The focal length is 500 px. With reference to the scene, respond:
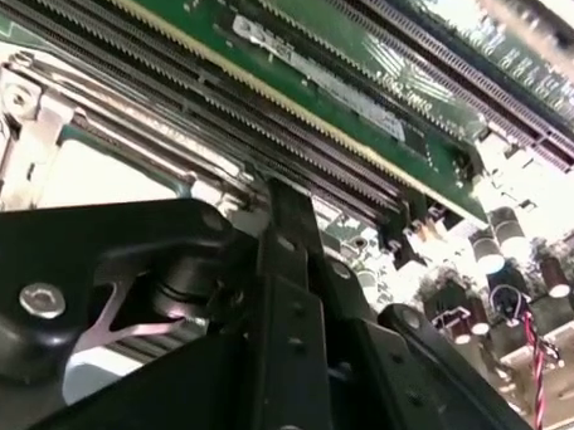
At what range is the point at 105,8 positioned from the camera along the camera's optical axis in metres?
0.12

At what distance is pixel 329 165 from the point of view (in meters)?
0.15

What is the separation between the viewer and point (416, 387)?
8.5cm

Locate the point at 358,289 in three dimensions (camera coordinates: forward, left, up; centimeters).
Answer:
(12.2, -1.7, -1.8)

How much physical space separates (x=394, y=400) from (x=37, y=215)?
68mm

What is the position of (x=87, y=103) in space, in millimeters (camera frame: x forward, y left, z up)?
(137, 56, 31)

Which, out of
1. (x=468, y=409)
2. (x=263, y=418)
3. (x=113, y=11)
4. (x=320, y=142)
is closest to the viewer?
(x=263, y=418)

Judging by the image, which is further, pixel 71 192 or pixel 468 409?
pixel 71 192

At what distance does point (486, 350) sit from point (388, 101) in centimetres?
11.0

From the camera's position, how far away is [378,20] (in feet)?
0.37

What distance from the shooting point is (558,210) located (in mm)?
158

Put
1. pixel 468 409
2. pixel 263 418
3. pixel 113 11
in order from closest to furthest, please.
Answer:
1. pixel 263 418
2. pixel 468 409
3. pixel 113 11

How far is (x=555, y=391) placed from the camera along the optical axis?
178 millimetres

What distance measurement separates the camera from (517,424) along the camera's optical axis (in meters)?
0.10

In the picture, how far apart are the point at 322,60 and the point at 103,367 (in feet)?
0.56

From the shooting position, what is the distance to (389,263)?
176 millimetres

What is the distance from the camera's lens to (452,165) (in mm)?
133

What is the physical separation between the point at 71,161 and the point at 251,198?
0.06 m

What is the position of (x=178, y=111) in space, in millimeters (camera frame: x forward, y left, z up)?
(139, 31, 29)

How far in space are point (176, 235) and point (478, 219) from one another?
0.07 meters

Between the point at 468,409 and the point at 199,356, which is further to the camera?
the point at 468,409

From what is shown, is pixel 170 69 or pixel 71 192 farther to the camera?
pixel 71 192

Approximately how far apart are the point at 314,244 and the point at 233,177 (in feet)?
0.12
